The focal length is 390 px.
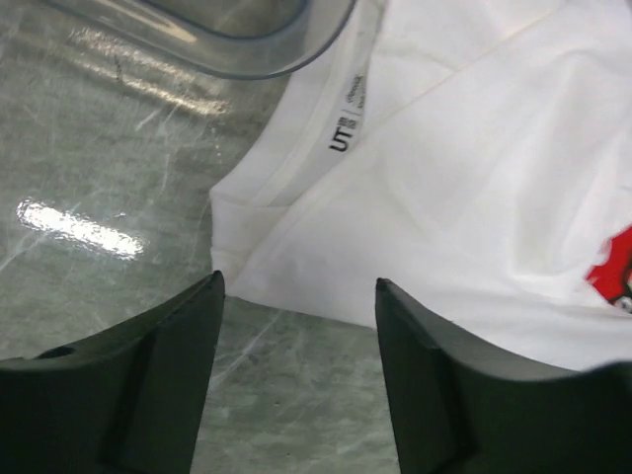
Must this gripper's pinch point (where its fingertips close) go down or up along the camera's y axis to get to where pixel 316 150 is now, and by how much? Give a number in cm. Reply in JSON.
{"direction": "up", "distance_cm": 7.1}

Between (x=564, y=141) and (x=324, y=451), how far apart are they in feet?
0.947

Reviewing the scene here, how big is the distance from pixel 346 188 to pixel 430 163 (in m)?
0.061

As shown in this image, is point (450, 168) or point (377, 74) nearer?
point (377, 74)

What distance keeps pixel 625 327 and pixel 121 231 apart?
41.4cm

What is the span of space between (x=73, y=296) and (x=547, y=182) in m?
0.322

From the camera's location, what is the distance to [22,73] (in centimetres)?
18.4

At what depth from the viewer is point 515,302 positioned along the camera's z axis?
0.296 m

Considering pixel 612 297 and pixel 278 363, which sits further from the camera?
pixel 612 297

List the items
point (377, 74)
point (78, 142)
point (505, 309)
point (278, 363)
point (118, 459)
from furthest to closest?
point (505, 309) → point (278, 363) → point (377, 74) → point (78, 142) → point (118, 459)

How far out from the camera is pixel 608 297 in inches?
13.11

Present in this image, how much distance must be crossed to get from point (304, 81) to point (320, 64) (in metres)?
0.013

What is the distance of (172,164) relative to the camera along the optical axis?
21.2cm

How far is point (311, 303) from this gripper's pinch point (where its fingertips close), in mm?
108

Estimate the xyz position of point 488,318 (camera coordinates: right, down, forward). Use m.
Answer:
(0.133, 0.060, 0.294)

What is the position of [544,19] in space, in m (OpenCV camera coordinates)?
(0.151, -0.145, 0.251)

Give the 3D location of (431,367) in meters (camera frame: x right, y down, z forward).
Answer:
(0.024, 0.027, 0.080)

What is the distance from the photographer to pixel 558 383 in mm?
42

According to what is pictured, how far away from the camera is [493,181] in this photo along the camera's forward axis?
273 millimetres

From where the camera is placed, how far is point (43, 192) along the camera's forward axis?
0.197 m

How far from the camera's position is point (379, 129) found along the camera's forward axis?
0.242 meters

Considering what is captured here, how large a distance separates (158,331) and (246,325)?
15.8cm

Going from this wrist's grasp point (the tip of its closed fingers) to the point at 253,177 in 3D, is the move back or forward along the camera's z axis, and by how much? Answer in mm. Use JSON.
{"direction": "forward", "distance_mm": 76}

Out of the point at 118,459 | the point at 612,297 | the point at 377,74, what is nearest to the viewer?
the point at 118,459

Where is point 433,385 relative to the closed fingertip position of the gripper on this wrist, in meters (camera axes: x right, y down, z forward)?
(0.030, 0.012, -0.070)

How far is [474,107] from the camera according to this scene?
25.7cm
